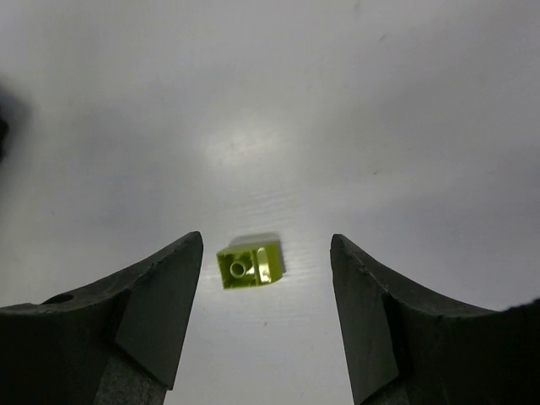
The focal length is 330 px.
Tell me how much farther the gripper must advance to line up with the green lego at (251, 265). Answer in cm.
5.3

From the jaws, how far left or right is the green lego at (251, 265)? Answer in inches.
0.6 left

